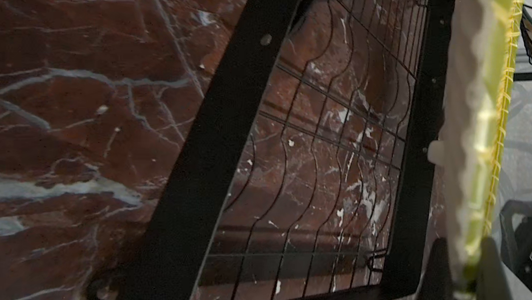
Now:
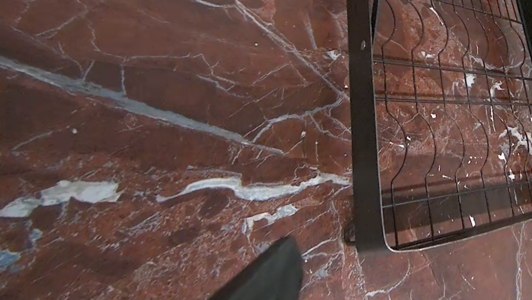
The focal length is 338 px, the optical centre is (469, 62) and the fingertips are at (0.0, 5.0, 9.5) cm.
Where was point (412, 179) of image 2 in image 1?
[234, 218]
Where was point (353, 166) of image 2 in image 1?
[168, 185]
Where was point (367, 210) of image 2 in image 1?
[165, 259]
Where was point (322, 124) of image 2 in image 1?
[141, 104]
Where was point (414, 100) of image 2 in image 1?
[282, 118]
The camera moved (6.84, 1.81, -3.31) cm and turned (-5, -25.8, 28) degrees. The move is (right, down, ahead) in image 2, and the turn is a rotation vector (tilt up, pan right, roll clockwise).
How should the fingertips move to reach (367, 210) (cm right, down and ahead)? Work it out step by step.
Same point in image 1: (165, 259)
Lens distortion: small
Without the rotation = (165, 259) rotated by (5, 25.8, -28) degrees = (459, 252)
Parallax in x = 459 - 367 = 92 px
Pixels from centre = 459 - 469 = -10 px
Depth = (focal length * move right - pixels from centre * move ahead) / parallax = (338 * 6.84 - (-10) * (-3.31)) / 92 = (2311.92 - 33.1) / 92 = 2278.82 / 92 = 24.8 cm
Right of the camera ~ -7.4 cm
Down from the camera ~ 10.1 cm
From the fingertips = (right, down, depth) - fingertips = (-7.4, 10.1, 24.8) - (0.0, 5.0, 9.5) = (-7.4, 5.1, 15.3) cm
Would closing now pinch that exact spot? no
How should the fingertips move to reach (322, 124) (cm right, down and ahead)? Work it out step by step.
Same point in image 1: (141, 104)
Lens distortion: small
Without the rotation = (141, 104) rotated by (5, 25.8, -28) degrees = (390, 150)
Parallax in x = 390 - 322 = 68 px
Pixels from centre = 390 - 469 = -79 px
Depth = (focal length * move right - pixels from centre * move ahead) / parallax = (338 * 6.84 - (-79) * (-3.31)) / 68 = (2311.92 - 261.49) / 68 = 2050.43 / 68 = 30.2 cm
Right of the camera ~ -13.1 cm
Down from the camera ~ 5.1 cm
From the fingertips = (right, down, depth) - fingertips = (-13.1, 5.1, 30.2) - (0.0, 5.0, 9.5) = (-13.1, 0.1, 20.7) cm
Would closing now pinch that exact spot? no
